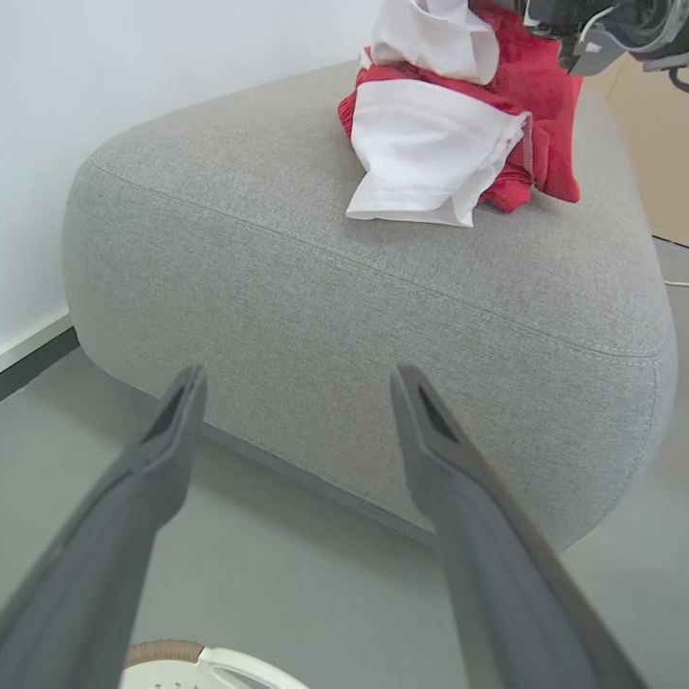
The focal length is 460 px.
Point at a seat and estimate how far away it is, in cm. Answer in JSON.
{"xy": [352, 316], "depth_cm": 34.3}
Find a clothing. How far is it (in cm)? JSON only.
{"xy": [439, 144], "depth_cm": 31.3}
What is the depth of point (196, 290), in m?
0.38
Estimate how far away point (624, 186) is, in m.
0.47
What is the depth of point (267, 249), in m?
0.35
